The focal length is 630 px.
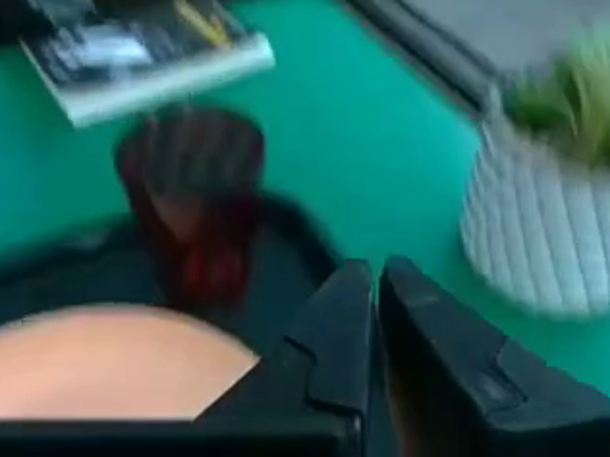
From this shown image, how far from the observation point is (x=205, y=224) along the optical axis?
36.3 centimetres

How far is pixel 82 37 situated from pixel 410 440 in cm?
66.0

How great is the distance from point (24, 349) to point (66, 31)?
0.424 meters

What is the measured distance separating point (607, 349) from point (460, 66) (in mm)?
327

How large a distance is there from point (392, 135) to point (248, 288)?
0.214 m

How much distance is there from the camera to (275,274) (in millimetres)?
439

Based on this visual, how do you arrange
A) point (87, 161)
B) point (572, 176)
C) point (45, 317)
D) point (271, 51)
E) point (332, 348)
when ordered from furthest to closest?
1. point (271, 51)
2. point (87, 161)
3. point (45, 317)
4. point (572, 176)
5. point (332, 348)

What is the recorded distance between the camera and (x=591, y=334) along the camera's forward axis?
1.332 feet

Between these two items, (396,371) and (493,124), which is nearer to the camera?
(396,371)

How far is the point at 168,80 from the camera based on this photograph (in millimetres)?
598

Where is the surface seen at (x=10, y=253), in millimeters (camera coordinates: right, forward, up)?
(-199, 435, -16)

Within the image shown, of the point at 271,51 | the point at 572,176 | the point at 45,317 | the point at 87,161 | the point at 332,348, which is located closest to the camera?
the point at 332,348

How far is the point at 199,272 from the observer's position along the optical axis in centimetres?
39.4

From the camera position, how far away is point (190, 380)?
35.2 cm

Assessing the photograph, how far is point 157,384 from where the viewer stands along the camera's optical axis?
1.164ft

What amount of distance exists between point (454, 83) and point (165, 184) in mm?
335

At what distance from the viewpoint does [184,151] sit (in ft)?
1.333

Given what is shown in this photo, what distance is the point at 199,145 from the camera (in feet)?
1.338

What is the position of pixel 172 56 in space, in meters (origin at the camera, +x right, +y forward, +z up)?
(-0.131, 0.623, 0.171)

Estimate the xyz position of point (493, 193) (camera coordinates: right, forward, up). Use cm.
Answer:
(11.9, 39.3, 2.2)

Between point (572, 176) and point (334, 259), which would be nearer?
point (572, 176)

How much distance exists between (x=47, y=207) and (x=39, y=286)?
0.092 meters

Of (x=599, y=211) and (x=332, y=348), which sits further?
(x=599, y=211)
